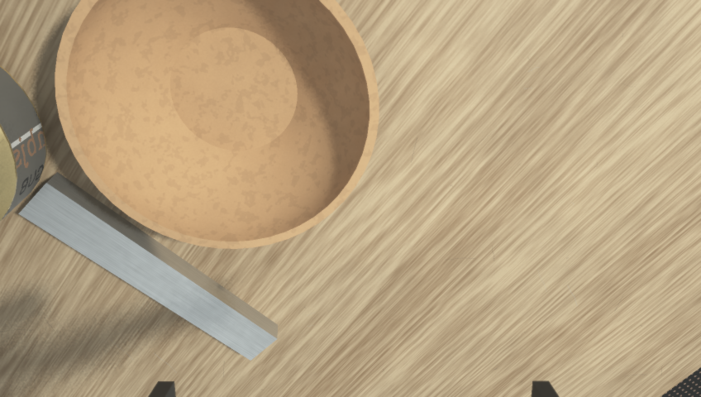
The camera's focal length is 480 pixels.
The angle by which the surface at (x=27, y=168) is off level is 90 degrees.
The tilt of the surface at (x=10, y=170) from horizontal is 46 degrees.
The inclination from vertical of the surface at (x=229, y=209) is 37 degrees.
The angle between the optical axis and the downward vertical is 28 degrees.
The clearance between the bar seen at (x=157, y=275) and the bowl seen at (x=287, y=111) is 1.4 inches.
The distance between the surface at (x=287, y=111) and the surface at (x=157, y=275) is 4.2 inches.
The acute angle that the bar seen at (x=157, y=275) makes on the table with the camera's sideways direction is 47 degrees.
